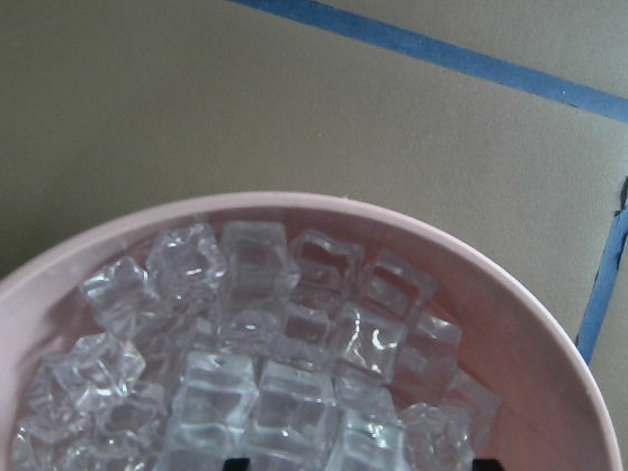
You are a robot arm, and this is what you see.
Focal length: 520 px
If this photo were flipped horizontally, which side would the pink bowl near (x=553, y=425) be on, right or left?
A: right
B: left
B
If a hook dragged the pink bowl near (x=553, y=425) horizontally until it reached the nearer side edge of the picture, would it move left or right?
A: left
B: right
B
